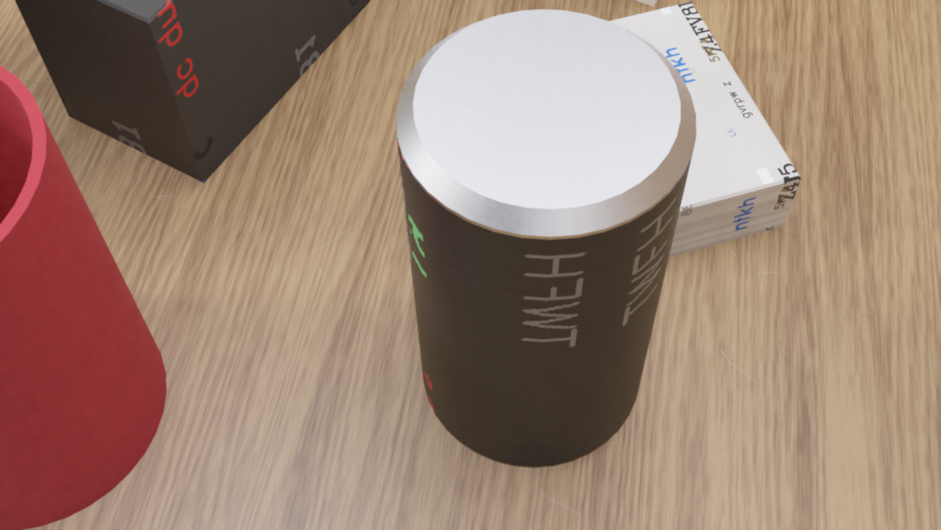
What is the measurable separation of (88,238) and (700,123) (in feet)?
0.640

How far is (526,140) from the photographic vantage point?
235mm

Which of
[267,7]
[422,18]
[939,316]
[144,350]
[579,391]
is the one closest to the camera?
[579,391]

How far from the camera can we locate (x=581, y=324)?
0.841 ft

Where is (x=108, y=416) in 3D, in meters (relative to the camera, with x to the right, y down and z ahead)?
(-0.099, 0.041, 0.302)

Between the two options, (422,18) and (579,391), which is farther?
(422,18)

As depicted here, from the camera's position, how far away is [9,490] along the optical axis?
0.295m

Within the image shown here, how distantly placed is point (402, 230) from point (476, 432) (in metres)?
0.089

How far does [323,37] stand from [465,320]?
18.9 centimetres

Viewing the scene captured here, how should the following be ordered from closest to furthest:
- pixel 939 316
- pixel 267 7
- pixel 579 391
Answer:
1. pixel 579 391
2. pixel 939 316
3. pixel 267 7

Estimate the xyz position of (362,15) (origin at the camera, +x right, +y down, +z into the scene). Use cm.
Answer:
(-4.2, -9.7, 43.2)

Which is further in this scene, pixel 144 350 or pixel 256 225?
pixel 256 225

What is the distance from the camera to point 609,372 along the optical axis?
28.4 centimetres

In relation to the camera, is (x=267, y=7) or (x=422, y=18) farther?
(x=422, y=18)

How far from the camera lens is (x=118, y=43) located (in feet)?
1.123

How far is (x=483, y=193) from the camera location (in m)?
0.227

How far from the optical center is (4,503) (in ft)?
0.988

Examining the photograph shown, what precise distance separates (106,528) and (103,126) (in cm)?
14.9

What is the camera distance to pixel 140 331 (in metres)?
0.317

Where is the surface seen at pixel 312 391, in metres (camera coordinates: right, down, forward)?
(-0.048, 0.039, 0.340)

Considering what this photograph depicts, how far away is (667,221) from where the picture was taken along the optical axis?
0.244 m

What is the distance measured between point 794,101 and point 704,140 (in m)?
0.065

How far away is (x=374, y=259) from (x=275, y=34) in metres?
0.088
